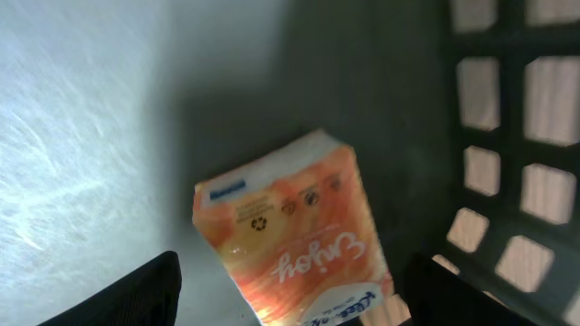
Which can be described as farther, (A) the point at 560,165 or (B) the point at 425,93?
(B) the point at 425,93

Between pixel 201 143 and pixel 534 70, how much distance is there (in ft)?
0.329

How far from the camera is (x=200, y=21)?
8.5cm

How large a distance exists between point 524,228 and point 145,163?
12.8 centimetres

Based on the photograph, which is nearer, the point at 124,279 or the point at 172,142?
the point at 124,279

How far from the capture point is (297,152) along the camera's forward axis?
9.3cm

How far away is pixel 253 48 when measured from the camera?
3.59 inches

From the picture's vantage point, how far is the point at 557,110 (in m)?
0.083

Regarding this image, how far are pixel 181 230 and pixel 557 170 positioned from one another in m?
0.120

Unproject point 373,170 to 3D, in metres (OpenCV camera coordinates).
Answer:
(0.033, 0.003, 0.119)

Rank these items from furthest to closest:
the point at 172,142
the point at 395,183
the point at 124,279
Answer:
the point at 395,183 → the point at 172,142 → the point at 124,279

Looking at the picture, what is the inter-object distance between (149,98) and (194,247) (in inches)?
2.15

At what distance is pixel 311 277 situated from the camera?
0.095 m

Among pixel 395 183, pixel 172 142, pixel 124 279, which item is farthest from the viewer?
pixel 395 183

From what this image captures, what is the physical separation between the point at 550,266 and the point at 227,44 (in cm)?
12.3

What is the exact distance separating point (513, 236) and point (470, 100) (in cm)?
5.0

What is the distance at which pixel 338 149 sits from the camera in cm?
8.7

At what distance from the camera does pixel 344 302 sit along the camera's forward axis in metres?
0.103

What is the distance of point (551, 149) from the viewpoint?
0.085 m

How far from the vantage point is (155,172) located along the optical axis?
0.097 m

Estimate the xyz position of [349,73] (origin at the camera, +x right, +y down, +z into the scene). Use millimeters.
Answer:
(21, -31, 103)

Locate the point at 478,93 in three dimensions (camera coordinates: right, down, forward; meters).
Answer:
(0.063, -0.023, 0.099)
